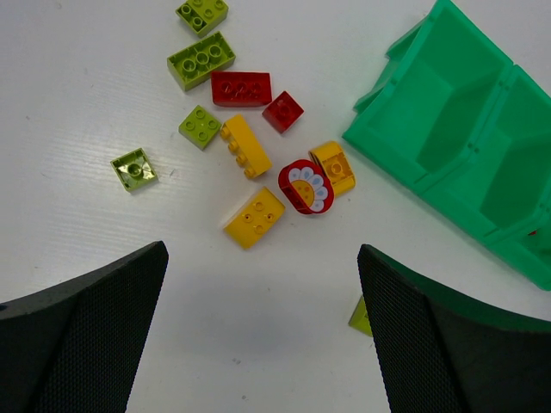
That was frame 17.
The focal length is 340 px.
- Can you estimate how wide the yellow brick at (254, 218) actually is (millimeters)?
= 33
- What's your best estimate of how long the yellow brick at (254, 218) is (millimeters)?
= 60
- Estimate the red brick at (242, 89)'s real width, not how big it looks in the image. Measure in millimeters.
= 35
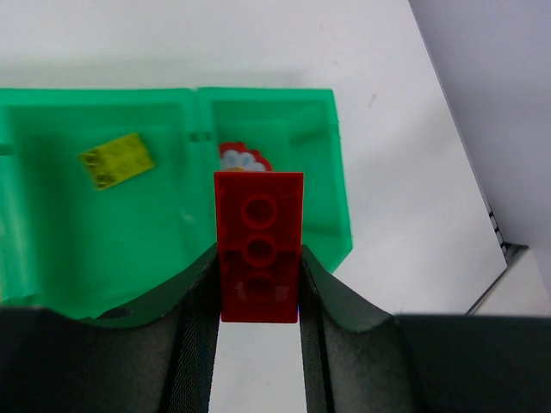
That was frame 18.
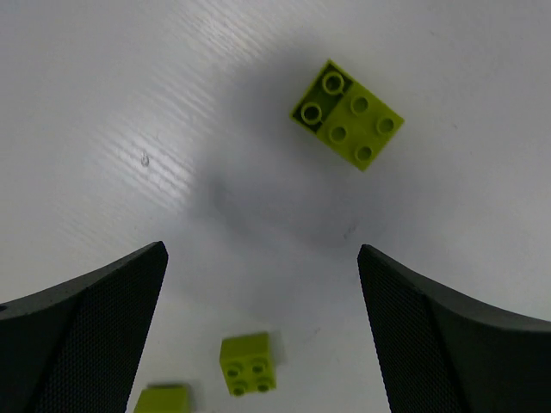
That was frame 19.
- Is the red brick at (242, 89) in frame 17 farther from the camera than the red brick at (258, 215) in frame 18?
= yes
